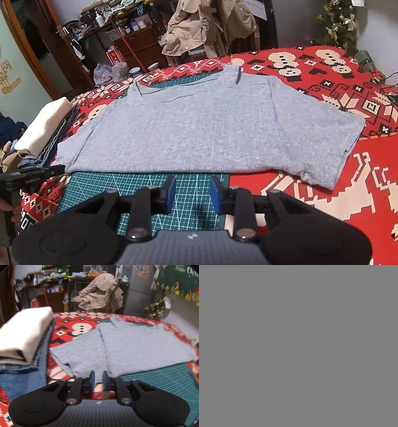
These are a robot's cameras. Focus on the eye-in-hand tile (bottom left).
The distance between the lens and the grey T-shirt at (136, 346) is 24.8 cm.
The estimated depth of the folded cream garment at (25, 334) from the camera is 13.0 cm.
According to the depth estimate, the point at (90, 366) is 18.3 cm from the camera.
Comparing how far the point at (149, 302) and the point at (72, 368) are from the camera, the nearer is the point at (72, 368).
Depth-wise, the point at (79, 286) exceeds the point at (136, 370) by 122.2 cm.
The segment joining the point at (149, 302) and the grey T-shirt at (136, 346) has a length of 164.7 cm.
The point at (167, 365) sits 20.6 cm from the camera.
